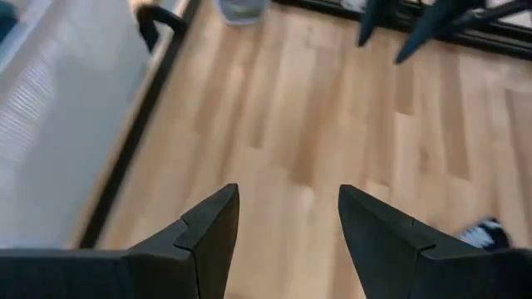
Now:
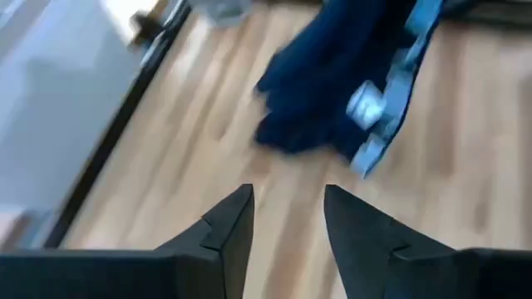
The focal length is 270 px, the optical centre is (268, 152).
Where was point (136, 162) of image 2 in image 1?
[164, 174]
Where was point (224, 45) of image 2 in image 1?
[243, 47]
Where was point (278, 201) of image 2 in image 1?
[326, 208]
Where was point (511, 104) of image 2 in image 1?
[501, 114]
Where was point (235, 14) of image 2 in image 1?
[251, 16]
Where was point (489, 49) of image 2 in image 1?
[478, 66]
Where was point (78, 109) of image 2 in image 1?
[96, 114]
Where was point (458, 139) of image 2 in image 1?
[468, 145]
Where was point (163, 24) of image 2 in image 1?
[176, 19]
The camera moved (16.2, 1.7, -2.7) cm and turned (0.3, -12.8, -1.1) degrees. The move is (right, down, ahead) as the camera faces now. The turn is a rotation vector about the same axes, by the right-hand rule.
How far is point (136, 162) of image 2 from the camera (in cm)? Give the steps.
Same point in image 1: (164, 174)
Lens distortion: small
Corrected for the turn = (164, 174) rotated by (-0.3, 12.8, 1.1) degrees = (228, 173)
Disparity in x = 228 - 136 = 92 px
Pixels from centre = 228 - 268 = -40 px
Depth = (focal length · move right - pixels from centre · move ahead) / disparity = (270 · 16.2 - (-40) · (-2.7)) / 92 = (4374 - 108) / 92 = 4266 / 92 = 46.4 cm
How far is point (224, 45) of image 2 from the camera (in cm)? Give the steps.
Same point in image 1: (243, 47)
Lens distortion: small
Corrected for the turn = (243, 47) rotated by (-0.3, 12.8, 1.1) degrees = (306, 48)
Disparity in x = 306 - 224 = 82 px
Pixels from centre = 306 - 268 = 38 px
Depth = (focal length · move right - pixels from centre · move ahead) / disparity = (270 · 16.2 - 38 · (-2.7)) / 82 = (4374 - (-102.6)) / 82 = 4476.6 / 82 = 54.6 cm
